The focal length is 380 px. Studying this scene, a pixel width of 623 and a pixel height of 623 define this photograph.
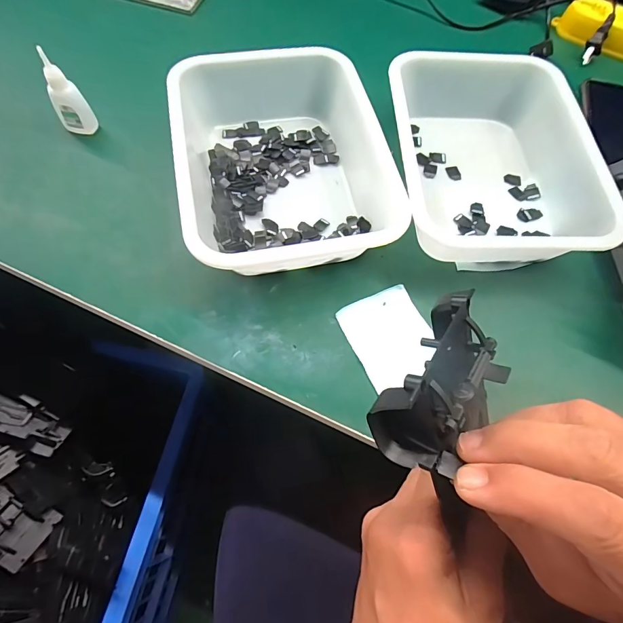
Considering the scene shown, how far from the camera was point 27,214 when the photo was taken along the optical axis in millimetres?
365

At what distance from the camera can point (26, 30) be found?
1.611 feet

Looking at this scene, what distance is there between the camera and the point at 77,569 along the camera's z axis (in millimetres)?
469

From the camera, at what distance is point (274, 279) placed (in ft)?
1.14

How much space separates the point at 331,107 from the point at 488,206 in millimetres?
201

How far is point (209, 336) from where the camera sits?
1.069ft

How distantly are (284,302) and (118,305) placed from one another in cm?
14.2

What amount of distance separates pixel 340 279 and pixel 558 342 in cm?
20.3

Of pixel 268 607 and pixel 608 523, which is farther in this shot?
pixel 268 607

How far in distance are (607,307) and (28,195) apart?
565 millimetres

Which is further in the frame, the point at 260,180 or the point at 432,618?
the point at 260,180

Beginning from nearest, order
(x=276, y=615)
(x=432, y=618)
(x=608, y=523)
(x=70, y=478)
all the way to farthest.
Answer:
(x=608, y=523) → (x=432, y=618) → (x=276, y=615) → (x=70, y=478)

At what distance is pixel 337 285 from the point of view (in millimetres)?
351

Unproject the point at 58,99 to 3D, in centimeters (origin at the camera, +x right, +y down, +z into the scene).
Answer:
(-25.1, -21.0, 38.1)

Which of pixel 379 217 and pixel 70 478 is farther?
pixel 70 478

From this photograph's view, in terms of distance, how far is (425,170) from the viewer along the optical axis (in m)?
0.42

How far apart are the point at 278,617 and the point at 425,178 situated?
1.568ft

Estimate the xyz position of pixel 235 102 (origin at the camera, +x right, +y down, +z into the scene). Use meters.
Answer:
(-0.083, -0.228, 0.417)

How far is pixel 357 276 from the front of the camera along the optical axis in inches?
14.07

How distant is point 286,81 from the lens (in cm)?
41.7

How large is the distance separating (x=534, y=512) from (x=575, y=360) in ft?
0.85

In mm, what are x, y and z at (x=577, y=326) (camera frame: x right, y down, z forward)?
(243, 13, 351)

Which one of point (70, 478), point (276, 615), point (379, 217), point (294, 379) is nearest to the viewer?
point (294, 379)
